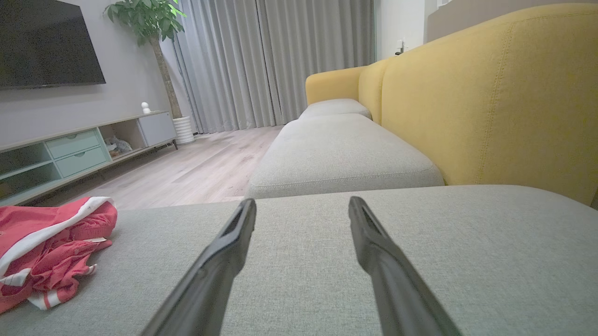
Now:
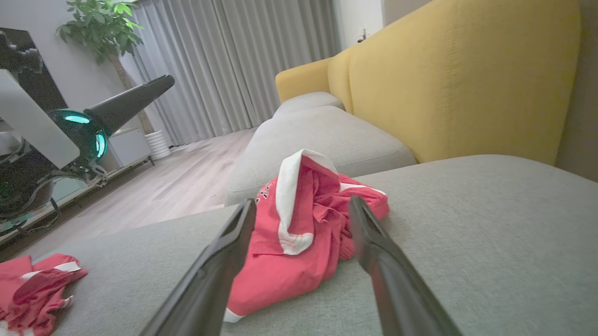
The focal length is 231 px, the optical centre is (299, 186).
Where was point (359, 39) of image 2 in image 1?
[397, 51]
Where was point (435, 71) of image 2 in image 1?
[478, 94]
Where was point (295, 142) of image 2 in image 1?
[321, 146]
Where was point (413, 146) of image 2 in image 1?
[442, 167]
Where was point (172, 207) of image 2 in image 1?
[190, 192]
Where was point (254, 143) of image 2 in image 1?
[280, 142]
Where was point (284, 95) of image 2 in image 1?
[312, 98]
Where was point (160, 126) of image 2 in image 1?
[188, 112]
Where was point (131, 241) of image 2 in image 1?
[155, 220]
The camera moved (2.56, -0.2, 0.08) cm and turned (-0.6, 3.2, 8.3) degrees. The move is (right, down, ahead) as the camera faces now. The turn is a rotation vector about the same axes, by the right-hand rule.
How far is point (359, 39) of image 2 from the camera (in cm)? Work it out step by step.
Same point in image 1: (397, 51)
Lens distortion: small
With the camera's turn undone = (397, 51) rotated by (0.6, -3.2, -8.3) degrees = (363, 39)
Parallax in x = 363 - 359 = 4 px, too small to triangulate
Depth by eye: about 214.7 cm
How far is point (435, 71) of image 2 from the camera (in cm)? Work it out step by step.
Same point in image 1: (478, 94)
Lens distortion: small
With the camera's turn undone = (478, 94) rotated by (0.6, -3.2, -8.3) degrees = (444, 72)
Parallax in x = 444 - 435 = 9 px, too small to triangulate
Depth by eye: about 50.8 cm
